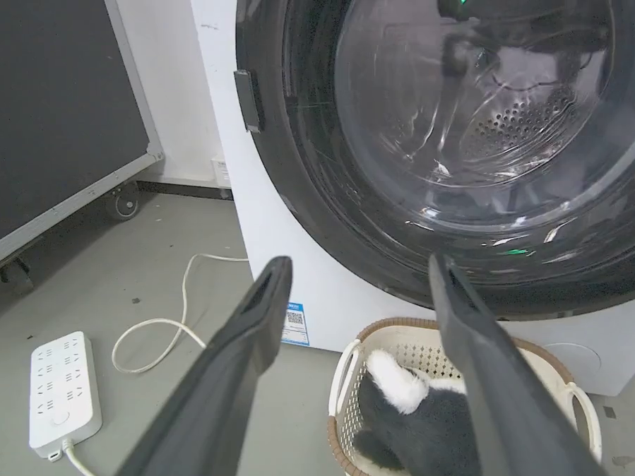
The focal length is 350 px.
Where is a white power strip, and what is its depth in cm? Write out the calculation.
Position in the image: (66, 414)
Edge pixels: (30, 401), (97, 391)
Apparent size = sqrt((97 - 30)^2 + (401 - 391)^2) = 68 px
True size: about 11.2 cm
Distance from the camera = focal length * true size / apparent size = 350 * 11.2 / 68 = 57.6 cm
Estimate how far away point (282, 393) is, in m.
0.591
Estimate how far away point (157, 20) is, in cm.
89.5
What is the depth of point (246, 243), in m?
0.515
